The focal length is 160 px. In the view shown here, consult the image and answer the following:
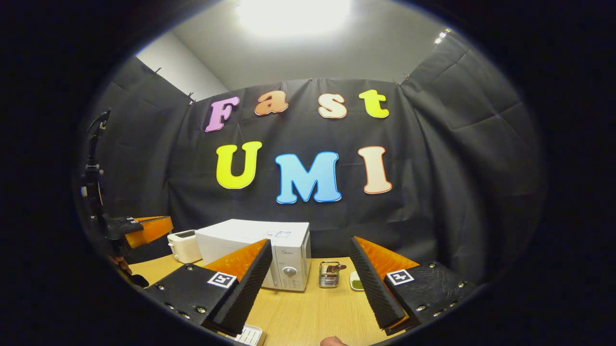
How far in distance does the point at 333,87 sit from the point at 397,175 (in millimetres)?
799

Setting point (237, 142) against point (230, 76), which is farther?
point (230, 76)

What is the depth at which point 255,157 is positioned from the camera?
829 mm

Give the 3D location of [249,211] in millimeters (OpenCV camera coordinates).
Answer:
(-333, 220, 782)

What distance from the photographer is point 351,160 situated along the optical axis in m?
0.81

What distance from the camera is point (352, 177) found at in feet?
2.58

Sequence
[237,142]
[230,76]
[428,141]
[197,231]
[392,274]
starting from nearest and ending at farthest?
[392,274], [197,231], [428,141], [237,142], [230,76]

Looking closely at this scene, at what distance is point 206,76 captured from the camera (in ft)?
4.89

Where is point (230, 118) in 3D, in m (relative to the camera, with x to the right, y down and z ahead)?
(-0.546, -0.455, 0.900)

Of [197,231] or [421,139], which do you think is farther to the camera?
[421,139]

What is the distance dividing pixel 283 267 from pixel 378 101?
1143mm

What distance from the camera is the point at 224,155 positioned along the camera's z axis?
33.17 inches

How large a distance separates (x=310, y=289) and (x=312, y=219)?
408 millimetres

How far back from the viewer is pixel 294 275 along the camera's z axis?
376 millimetres

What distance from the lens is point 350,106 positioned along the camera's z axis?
2.868 ft

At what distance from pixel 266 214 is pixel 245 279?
74.9 centimetres

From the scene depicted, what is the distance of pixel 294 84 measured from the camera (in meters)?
0.94
